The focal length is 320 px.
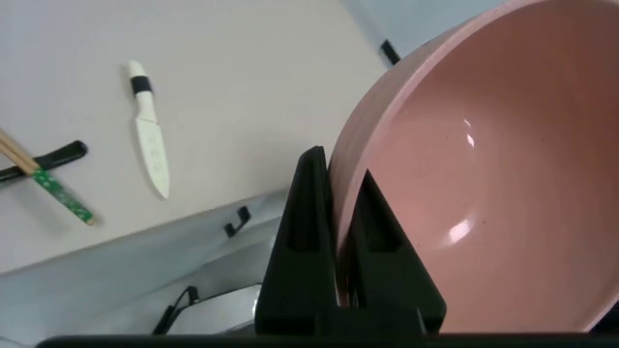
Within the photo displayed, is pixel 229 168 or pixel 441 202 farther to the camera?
pixel 229 168

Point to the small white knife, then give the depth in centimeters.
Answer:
(150, 145), 38.3 centimeters

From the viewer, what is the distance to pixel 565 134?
0.473ft

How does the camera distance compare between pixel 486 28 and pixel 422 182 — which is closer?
pixel 486 28

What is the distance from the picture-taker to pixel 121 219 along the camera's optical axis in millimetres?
336

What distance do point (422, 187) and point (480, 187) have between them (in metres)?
0.033

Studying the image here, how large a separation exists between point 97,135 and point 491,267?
0.407m

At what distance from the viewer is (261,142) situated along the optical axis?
1.582 ft

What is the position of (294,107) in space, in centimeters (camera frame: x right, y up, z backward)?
(-2.5, 12.4, -55.7)

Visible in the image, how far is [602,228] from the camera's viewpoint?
0.459 ft

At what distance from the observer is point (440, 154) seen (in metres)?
0.157

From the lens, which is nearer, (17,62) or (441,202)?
(441,202)

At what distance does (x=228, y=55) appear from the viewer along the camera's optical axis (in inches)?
21.20

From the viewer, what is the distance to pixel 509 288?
153mm

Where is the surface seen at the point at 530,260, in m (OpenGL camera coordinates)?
(0.110, -0.041, -0.154)

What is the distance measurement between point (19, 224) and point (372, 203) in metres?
0.351

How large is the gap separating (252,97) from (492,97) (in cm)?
42.5

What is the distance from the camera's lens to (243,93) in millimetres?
512
